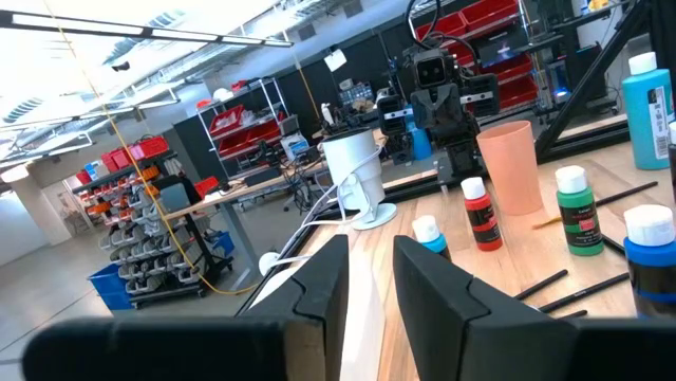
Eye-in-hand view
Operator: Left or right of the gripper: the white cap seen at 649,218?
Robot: Right.
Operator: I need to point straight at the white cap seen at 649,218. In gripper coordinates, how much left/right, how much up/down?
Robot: Right: 8.4 in / down: 1.8 in.
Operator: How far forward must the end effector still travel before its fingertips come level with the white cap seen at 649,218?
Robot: Approx. 5.1 in.
